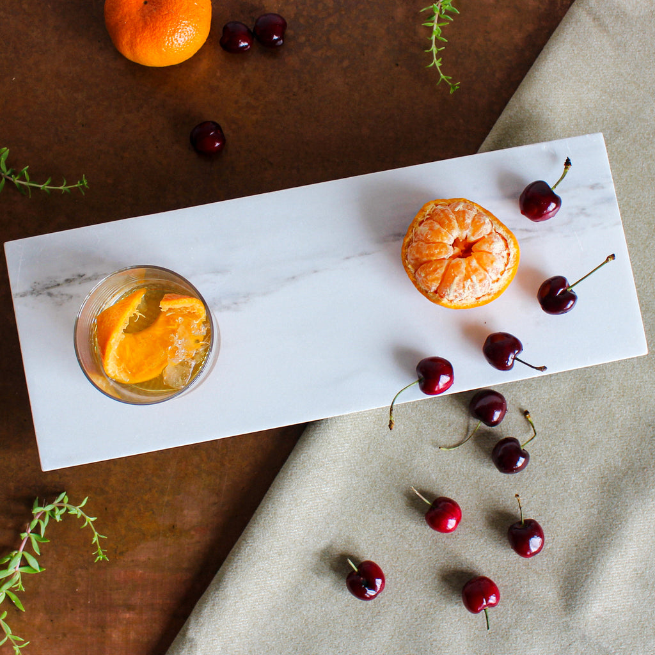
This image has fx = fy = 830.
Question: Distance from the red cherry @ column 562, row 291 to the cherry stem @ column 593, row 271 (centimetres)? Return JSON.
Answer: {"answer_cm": 2.3}

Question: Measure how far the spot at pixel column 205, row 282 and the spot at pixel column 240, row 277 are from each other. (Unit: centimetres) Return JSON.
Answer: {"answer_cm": 2.1}

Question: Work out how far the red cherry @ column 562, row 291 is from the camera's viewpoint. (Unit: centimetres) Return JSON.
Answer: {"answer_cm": 47.6}

